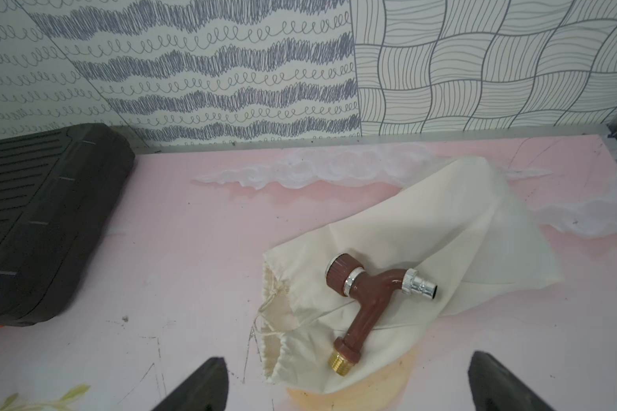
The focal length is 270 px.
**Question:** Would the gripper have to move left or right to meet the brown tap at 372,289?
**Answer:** right

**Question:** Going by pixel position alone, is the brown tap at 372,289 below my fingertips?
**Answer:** no

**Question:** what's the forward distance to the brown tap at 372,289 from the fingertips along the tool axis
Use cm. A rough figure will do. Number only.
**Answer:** 14

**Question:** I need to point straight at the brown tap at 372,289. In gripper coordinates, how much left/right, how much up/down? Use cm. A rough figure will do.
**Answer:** 2 right, 9 down

